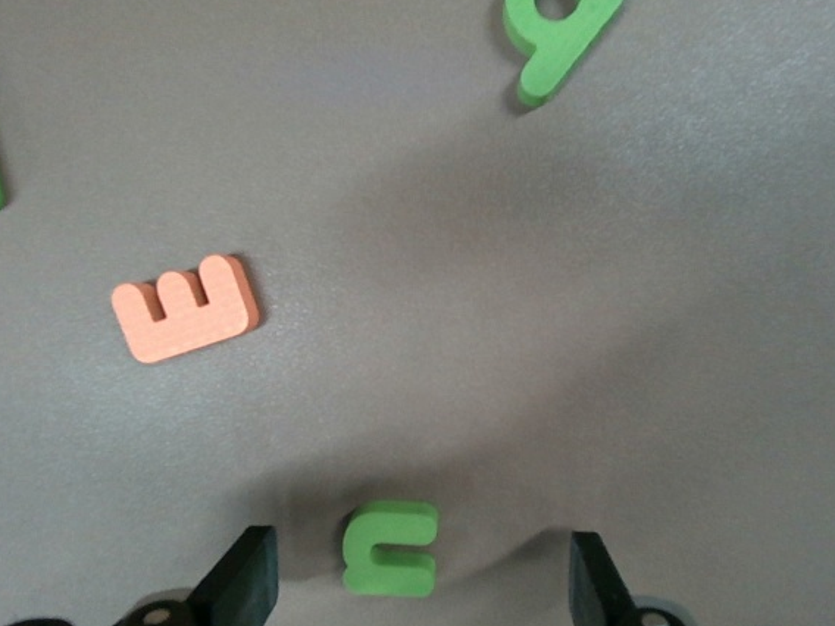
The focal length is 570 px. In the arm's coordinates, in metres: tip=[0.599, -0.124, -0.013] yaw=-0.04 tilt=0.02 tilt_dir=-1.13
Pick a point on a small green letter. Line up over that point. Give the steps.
Small green letter: at (360, 547)
Going straight down, the gripper lands at: (423, 564)
Offset right in the picture ≈ -0.016 m
Offset up in the picture ≈ 0.012 m
Picture right, in the arm's axes = (cos(yaw), sin(yaw)) = (cos(-0.04), sin(-0.04)) = (0.999, -0.040)
Picture up, in the arm's axes = (-sin(yaw), cos(yaw)) = (0.040, 0.999)
Move = offset right × picture right + offset up × picture up = -0.016 × (0.999, -0.040) + 0.012 × (0.040, 0.999) = (-0.016, 0.013) m
Target = tip + move = (0.599, -0.124) + (-0.016, 0.013) = (0.583, -0.111) m
Distance to move = √((-0.016)² + 0.013²) = 0.021 m
Lined up already (within 0.02 m)? 0.021 ≥ 0.02, so no
